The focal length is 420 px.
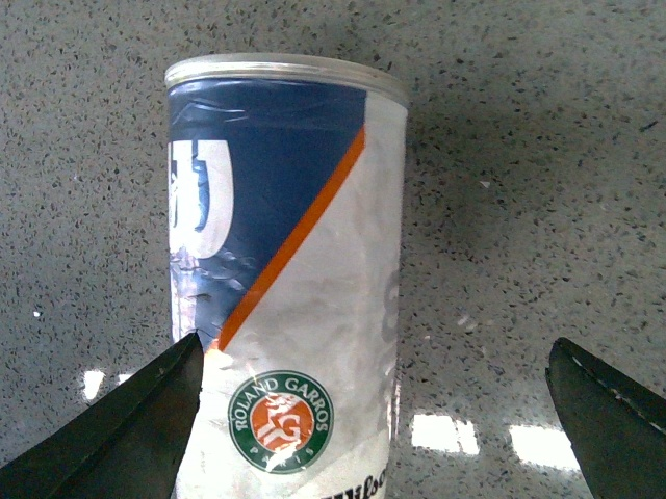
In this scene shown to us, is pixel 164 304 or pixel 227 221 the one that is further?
pixel 164 304

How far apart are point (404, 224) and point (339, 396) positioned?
0.256 ft

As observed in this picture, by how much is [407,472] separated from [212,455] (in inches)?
3.94

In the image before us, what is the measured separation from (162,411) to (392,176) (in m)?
0.079

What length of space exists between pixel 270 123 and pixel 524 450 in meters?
0.157

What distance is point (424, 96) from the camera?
0.157 meters

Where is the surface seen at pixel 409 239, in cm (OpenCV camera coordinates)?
(3.0, -0.6, 16.5)

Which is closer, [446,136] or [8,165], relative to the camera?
[446,136]

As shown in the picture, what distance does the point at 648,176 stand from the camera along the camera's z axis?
0.468ft

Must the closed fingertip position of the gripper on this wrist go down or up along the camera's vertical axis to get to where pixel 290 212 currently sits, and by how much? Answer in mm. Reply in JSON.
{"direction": "up", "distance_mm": 33}

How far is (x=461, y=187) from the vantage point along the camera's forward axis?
0.518 feet

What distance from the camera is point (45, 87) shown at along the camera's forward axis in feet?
0.653

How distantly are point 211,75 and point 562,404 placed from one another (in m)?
0.111

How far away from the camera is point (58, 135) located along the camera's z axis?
200 mm

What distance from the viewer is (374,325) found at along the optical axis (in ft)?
0.375

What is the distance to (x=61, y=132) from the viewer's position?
19.9 cm

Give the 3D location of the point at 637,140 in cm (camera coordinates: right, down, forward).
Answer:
(10.5, -3.9, 14.2)

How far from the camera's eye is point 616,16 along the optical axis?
14.0 centimetres

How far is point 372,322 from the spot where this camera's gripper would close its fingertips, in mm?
14

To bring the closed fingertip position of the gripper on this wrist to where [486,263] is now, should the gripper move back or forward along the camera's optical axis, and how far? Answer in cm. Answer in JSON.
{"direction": "forward", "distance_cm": 5.9}

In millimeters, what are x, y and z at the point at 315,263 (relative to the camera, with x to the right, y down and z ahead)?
(-4, 2, 104)

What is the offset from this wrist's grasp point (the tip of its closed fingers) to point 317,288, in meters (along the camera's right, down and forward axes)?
(-0.012, -0.014, 0.004)

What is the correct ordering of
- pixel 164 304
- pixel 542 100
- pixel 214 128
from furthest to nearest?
pixel 164 304, pixel 542 100, pixel 214 128

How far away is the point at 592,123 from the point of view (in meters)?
0.145

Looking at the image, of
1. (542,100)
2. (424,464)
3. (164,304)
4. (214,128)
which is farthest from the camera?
(164,304)

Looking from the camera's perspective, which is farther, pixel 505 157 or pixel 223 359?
pixel 505 157
